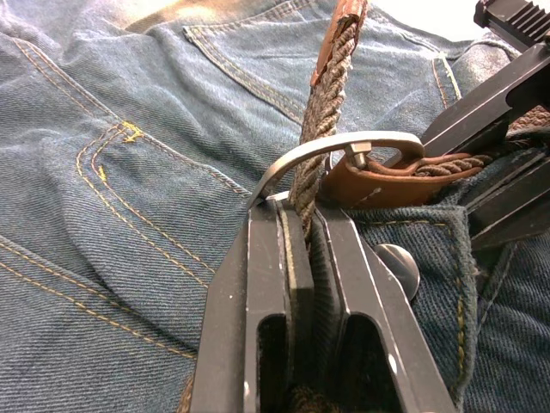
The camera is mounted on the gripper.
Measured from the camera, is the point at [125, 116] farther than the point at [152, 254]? Yep.
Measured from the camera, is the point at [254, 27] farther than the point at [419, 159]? Yep.
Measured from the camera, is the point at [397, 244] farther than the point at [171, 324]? Nope.
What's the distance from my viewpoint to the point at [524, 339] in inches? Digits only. 4.2
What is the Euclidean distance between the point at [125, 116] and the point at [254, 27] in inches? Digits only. 5.7
